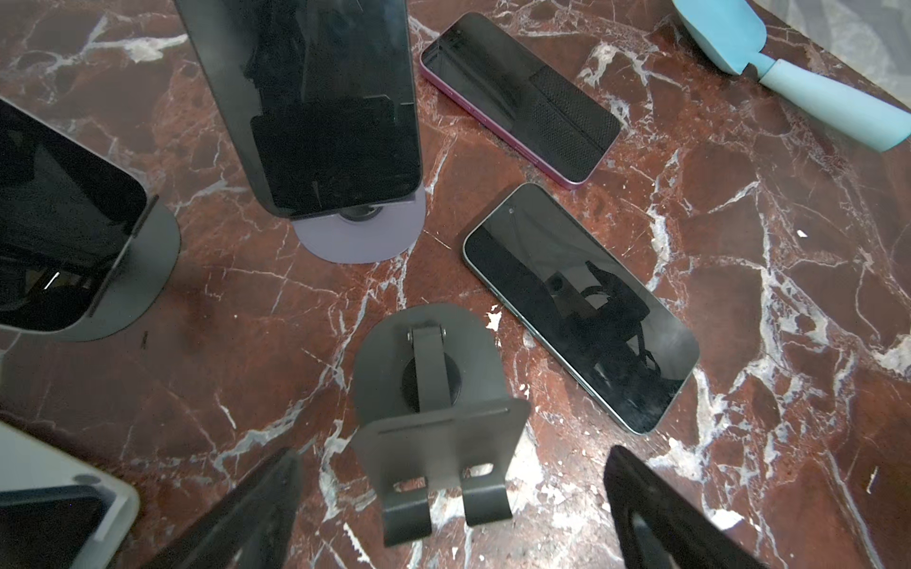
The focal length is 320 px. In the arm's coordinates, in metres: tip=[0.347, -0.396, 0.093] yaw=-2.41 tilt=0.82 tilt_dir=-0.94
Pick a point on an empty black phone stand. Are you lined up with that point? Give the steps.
Empty black phone stand: pixel (433, 389)
Spot straight below the gripper: (437, 438)
Gap right in the image ≈ -0.004 m
Gap up in the image ≈ 0.022 m
Image right, in the arm's axes = (cos(yaw), sin(yaw)) = (cos(-2.41), sin(-2.41)) = (-0.744, -0.668)
Image up, in the arm's axes = (-sin(yaw), cos(yaw)) = (0.668, -0.744)
Move = gap right * image right + gap up * image up = -0.004 * (-0.744, -0.668) + 0.022 * (0.668, -0.744) = (0.018, -0.014) m
New position = tip + move = (0.347, -0.396) + (0.018, -0.014) = (0.365, -0.410) m
Length of the move = sqrt(0.018^2 + (-0.014)^2) = 0.023 m
Lined up (within 0.02 m)? 0.023 >= 0.02, so no
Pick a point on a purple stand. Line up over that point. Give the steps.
Purple stand: pixel (359, 241)
Spot straight below the gripper: (437, 438)
Gap right in the image ≈ -0.050 m
Gap up in the image ≈ 0.105 m
Image right, in the arm's axes = (cos(yaw), sin(yaw)) = (cos(-2.41), sin(-2.41)) = (-0.744, -0.668)
Image up, in the arm's axes = (-sin(yaw), cos(yaw)) = (0.668, -0.744)
Move = gap right * image right + gap up * image up = -0.050 * (-0.744, -0.668) + 0.105 * (0.668, -0.744) = (0.107, -0.045) m
New position = tip + move = (0.347, -0.396) + (0.107, -0.045) = (0.454, -0.441) m
Length of the move = sqrt(0.107^2 + (-0.045)^2) = 0.116 m
Lined up before the move (within 0.02 m)? 0.116 >= 0.02, so no
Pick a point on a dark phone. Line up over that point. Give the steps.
Dark phone: pixel (581, 305)
Spot straight below the gripper: (437, 438)
Gap right in the image ≈ 0.086 m
Gap up in the image ≈ 0.069 m
Image right, in the arm's axes = (cos(yaw), sin(yaw)) = (cos(-2.41), sin(-2.41)) = (-0.744, -0.668)
Image up, in the arm's axes = (-sin(yaw), cos(yaw)) = (0.668, -0.744)
Move = gap right * image right + gap up * image up = 0.086 * (-0.744, -0.668) + 0.069 * (0.668, -0.744) = (-0.018, -0.109) m
New position = tip + move = (0.347, -0.396) + (-0.018, -0.109) = (0.329, -0.505) m
Length of the move = sqrt((-0.018)^2 + (-0.109)^2) = 0.110 m
Lined up before the move (within 0.02 m)? 0.110 >= 0.02, so no
